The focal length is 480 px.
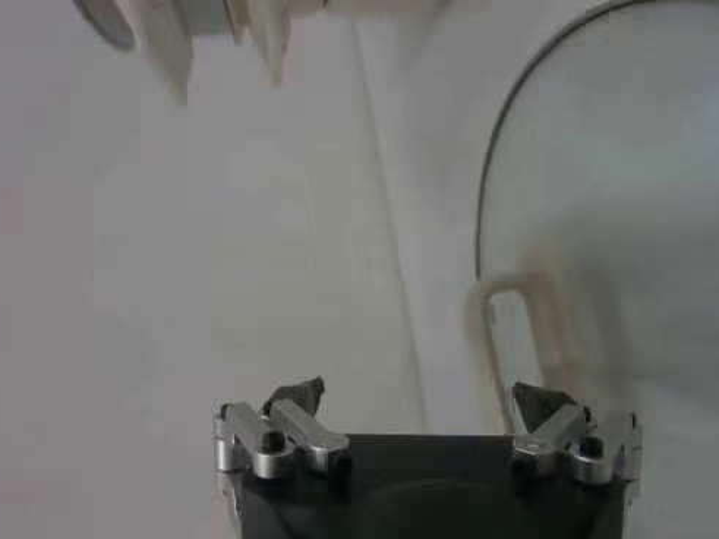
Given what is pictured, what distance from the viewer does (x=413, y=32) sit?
0.404 metres

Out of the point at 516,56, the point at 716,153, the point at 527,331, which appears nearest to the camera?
the point at 716,153

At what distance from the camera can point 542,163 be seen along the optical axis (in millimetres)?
265

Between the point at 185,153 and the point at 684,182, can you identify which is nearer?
the point at 684,182

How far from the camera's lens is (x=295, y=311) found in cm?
59.4

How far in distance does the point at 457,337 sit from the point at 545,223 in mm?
197

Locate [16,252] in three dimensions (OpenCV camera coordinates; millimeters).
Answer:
(-374, -18, 558)

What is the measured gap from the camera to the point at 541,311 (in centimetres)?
29.6

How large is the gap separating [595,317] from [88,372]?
0.544m

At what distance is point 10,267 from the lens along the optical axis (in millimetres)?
558

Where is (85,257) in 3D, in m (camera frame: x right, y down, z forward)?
(-0.306, -0.014, 0.566)

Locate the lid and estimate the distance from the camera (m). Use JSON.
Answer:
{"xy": [691, 251], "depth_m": 0.180}

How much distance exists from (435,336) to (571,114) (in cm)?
31.7

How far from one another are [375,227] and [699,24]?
0.454 meters

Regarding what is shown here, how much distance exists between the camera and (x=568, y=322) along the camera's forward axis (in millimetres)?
268

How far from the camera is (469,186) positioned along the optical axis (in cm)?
35.9

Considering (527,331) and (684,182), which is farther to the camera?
(527,331)

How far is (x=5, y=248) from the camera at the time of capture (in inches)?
21.93
